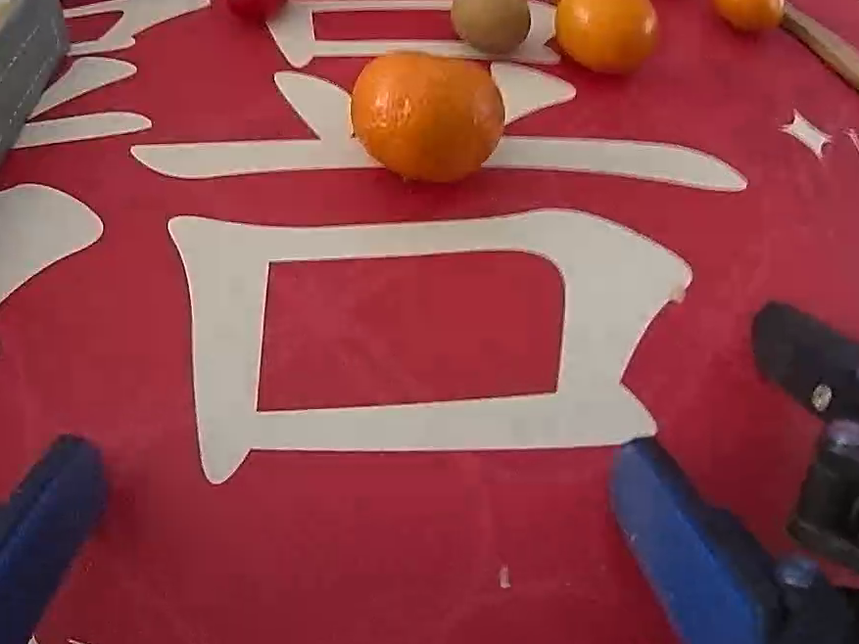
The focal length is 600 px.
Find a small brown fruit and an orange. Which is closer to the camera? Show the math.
Small brown fruit: pixel (487, 11), depth ≈ 18.0 cm
Orange: pixel (427, 116), depth ≈ 13.5 cm
Comparison: 13.5 < 18.0
Closer: orange
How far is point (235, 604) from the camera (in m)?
0.10
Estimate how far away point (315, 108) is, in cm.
17.7
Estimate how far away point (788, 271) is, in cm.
14.2
